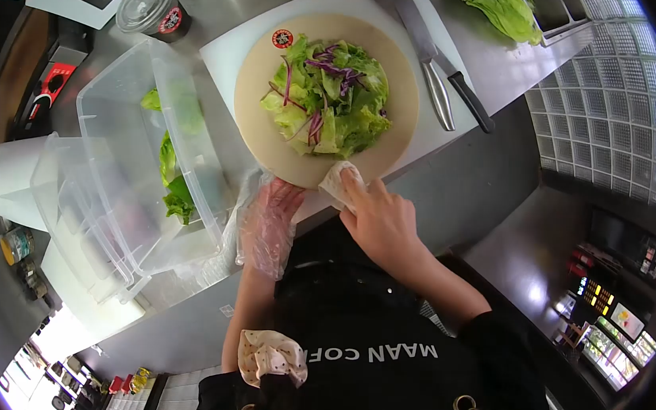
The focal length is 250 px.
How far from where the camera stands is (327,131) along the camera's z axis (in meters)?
0.292

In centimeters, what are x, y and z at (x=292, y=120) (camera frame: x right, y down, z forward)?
(-4.5, -10.8, 29.6)

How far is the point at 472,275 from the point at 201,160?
1218mm

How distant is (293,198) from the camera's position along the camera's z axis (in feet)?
1.161

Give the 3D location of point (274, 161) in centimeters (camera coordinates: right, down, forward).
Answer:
(-7.3, -6.0, 32.9)

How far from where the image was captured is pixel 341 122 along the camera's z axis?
12.03 inches

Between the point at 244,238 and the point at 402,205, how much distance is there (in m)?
0.197

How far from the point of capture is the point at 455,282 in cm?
26.9

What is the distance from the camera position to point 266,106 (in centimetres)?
30.8

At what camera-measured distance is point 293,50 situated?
284 millimetres

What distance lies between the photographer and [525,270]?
57.54 inches

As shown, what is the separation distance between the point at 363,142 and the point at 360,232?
124 millimetres

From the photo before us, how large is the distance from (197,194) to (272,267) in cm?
13.2

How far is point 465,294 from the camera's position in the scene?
0.270 meters

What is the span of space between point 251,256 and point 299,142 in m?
0.162

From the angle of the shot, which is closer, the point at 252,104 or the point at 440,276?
the point at 440,276

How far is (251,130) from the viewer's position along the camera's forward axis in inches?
12.29

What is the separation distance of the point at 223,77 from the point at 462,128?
40.2 centimetres

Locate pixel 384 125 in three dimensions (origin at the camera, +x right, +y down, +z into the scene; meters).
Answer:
(0.083, -0.114, 0.335)
